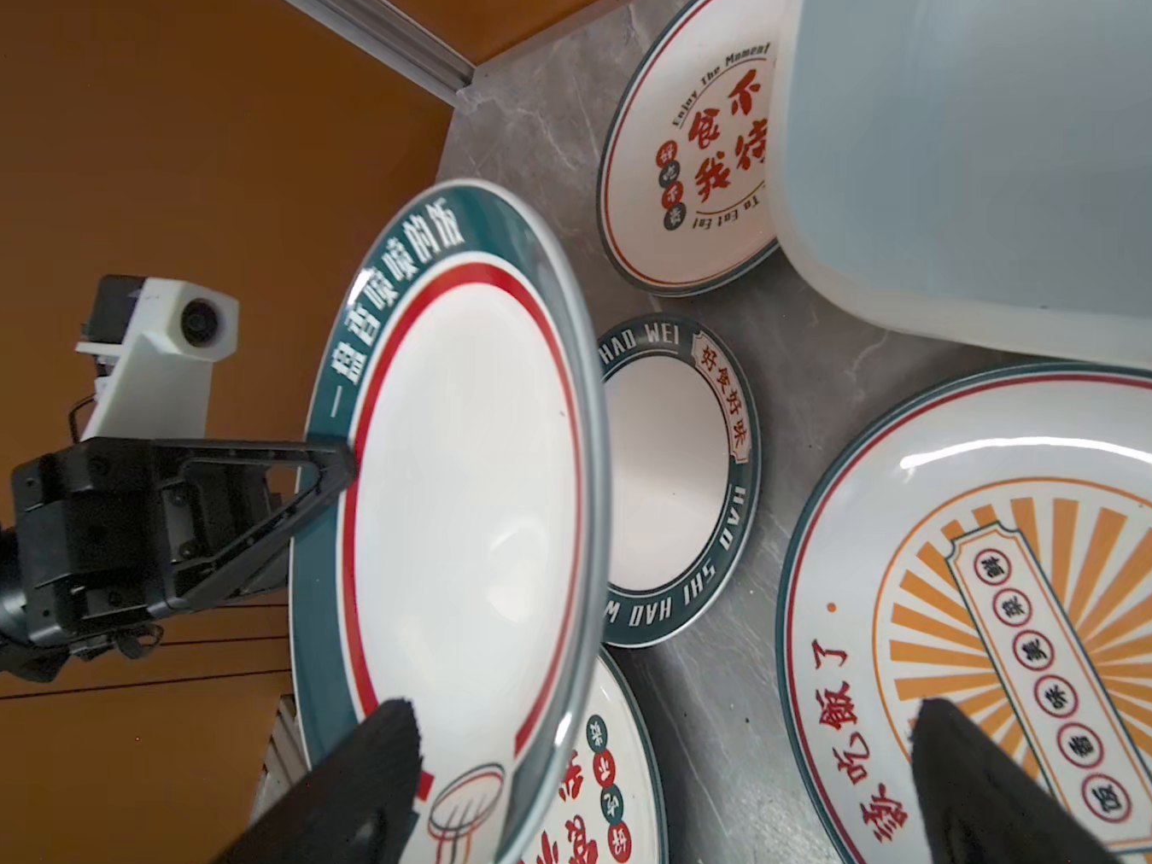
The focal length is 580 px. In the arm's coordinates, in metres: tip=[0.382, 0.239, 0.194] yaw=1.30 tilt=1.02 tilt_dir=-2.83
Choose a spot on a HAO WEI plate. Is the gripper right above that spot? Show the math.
HAO WEI plate: at (1111, 557)
Spot straight below the gripper: (965, 658)
Error right in the image ≈ 0.052 m
Error up in the image ≈ 0.031 m
Image right, in the arm's axes = (cos(yaw), sin(yaw)) = (cos(1.30), sin(1.30)) = (0.267, 0.964)
Image up, in the arm's axes = (-sin(yaw), cos(yaw)) = (-0.964, 0.267)
Move = error right × image right + error up × image up = 0.052 × (0.267, 0.964) + 0.031 × (-0.964, 0.267) = (-0.016, 0.058) m
Target = tip + move = (0.382, 0.239) + (-0.016, 0.058) = (0.366, 0.297) m
Length of the move = √((-0.016)² + 0.058²) = 0.060 m
Lined up (within 0.02 m)? 0.060 ≥ 0.02, so no
